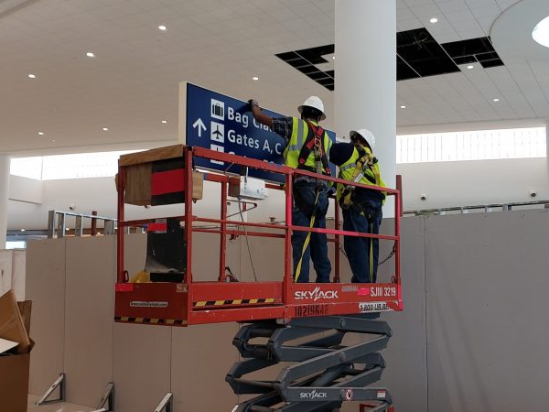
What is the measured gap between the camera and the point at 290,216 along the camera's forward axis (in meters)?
6.34

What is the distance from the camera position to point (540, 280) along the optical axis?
7.99m

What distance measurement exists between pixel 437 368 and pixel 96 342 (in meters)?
6.47

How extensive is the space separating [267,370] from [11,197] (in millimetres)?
30743

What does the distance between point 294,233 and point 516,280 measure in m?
3.10

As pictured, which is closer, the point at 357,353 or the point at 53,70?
the point at 357,353

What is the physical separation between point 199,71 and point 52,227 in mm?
9029

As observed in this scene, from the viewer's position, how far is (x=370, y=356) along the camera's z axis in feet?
24.6

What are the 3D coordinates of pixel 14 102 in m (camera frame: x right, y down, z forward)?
(-9.90, -3.97, 25.35)

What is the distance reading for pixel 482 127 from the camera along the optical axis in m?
27.0

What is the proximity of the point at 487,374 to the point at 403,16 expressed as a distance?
10660 mm

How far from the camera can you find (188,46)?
1900cm

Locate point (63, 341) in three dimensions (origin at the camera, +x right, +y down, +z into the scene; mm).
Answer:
(-4021, 2586, 12635)

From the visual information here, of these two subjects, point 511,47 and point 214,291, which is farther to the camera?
point 511,47

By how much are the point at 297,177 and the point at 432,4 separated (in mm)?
10028

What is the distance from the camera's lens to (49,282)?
516 inches

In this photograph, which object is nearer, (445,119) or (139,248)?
(139,248)

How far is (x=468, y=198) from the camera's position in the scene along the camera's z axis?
2821 centimetres

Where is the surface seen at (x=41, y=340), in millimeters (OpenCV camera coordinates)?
(-4573, 2645, 13051)

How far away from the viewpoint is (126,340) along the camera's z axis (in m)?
11.5

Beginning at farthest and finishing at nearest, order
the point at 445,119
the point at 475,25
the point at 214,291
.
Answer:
the point at 445,119, the point at 475,25, the point at 214,291

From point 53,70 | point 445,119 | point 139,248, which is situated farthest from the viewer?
point 445,119

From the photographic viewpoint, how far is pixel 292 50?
19132 mm
